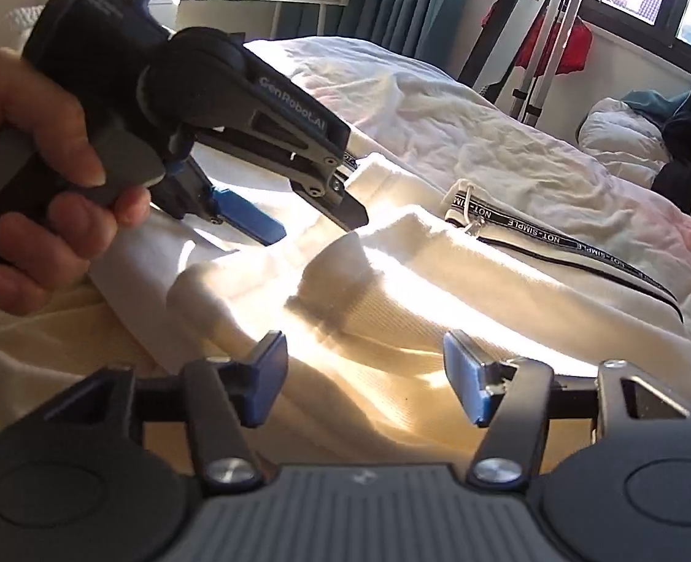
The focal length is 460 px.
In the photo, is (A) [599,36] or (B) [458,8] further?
(B) [458,8]

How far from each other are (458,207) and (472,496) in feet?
0.977

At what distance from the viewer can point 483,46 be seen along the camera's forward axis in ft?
2.957

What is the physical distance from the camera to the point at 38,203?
13.8 cm

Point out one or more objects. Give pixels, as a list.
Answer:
- thick roll (419, 293)

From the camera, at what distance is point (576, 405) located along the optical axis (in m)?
0.083

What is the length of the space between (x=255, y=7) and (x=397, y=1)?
65.6 cm

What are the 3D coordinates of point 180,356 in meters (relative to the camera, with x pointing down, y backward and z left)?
(0.037, -0.204, 0.078)

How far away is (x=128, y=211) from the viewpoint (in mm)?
176

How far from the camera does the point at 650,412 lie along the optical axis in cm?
7.2

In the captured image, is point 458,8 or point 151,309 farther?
point 458,8

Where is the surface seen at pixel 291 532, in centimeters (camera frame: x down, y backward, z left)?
(3.1, -4.9, 0.7)

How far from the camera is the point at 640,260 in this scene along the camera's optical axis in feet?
1.378

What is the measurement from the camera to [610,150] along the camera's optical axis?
0.975 meters

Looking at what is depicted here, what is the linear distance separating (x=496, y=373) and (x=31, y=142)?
0.168m

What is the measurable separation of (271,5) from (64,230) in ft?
6.817

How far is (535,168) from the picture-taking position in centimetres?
53.0

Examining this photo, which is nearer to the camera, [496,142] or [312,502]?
[312,502]
